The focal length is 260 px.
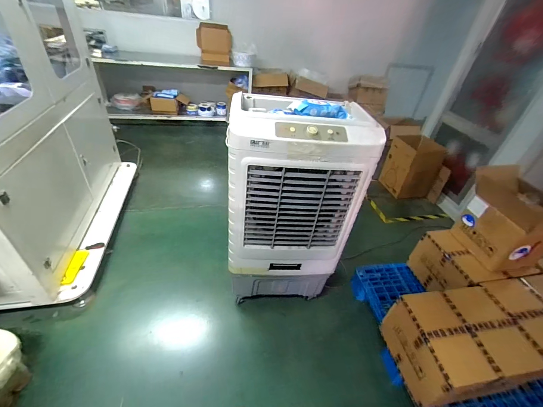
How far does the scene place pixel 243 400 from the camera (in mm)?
1241

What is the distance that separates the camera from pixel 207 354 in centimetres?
133.9

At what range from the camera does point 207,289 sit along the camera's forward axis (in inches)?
62.42

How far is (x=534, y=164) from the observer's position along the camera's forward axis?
1.691 m

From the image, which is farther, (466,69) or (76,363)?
(466,69)

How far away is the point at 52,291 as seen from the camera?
1.344 meters

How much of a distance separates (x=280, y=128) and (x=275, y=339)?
121.9 centimetres

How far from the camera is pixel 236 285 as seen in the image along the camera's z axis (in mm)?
1457

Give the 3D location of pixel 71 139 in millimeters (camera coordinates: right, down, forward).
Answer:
(-1225, -392, 1587)

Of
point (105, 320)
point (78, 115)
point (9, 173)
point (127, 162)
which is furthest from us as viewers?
point (127, 162)

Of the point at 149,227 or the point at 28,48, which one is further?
the point at 149,227

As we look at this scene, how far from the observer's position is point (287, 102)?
1.056 metres

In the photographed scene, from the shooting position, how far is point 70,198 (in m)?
1.609

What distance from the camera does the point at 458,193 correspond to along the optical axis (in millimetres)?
2351

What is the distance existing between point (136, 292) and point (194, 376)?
641mm

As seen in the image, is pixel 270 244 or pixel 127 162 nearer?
pixel 270 244

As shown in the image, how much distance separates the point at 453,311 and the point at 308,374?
2.679 ft

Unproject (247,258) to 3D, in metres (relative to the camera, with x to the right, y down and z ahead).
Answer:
(-0.122, 0.274, 1.290)

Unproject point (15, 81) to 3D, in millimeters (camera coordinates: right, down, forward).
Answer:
(-1869, -894, 1895)

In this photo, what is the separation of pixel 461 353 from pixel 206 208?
175.0 cm

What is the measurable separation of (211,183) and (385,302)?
1.835m

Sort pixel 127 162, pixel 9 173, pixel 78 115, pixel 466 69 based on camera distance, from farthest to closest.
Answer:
pixel 127 162, pixel 466 69, pixel 78 115, pixel 9 173

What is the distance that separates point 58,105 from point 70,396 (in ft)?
4.854
